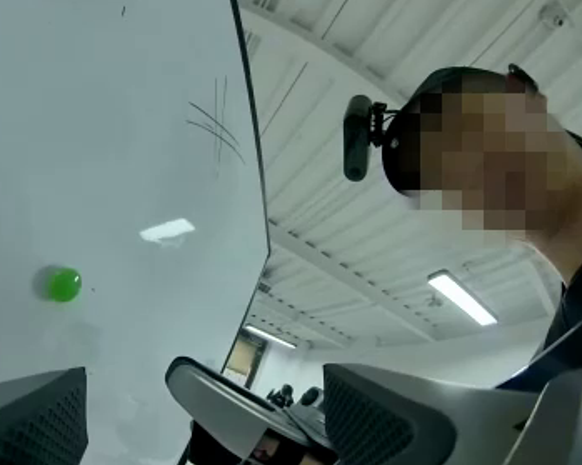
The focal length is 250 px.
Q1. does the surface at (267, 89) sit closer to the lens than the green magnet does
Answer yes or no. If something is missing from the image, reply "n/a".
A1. no

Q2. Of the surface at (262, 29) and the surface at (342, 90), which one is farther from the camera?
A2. surface at (342, 90)

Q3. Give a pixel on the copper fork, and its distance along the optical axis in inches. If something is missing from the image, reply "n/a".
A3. n/a

